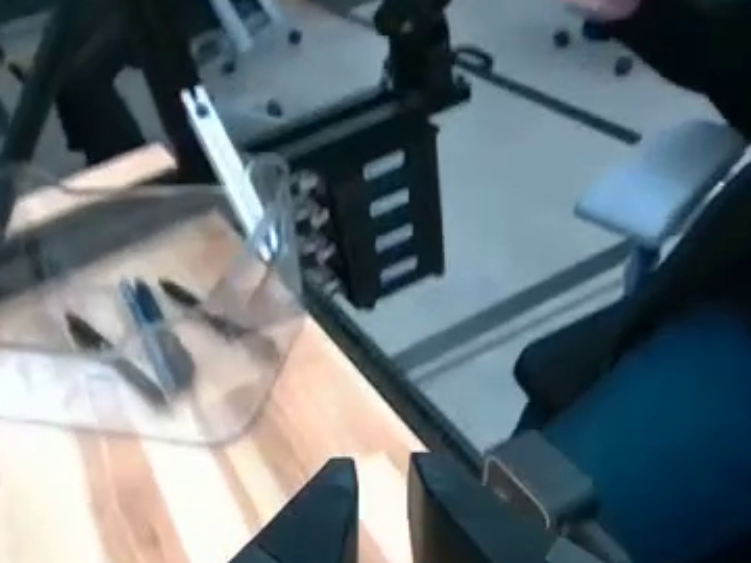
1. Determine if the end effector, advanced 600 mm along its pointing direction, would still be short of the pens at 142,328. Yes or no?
no
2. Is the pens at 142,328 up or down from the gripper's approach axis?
down
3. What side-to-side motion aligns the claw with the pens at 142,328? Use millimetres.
left by 135
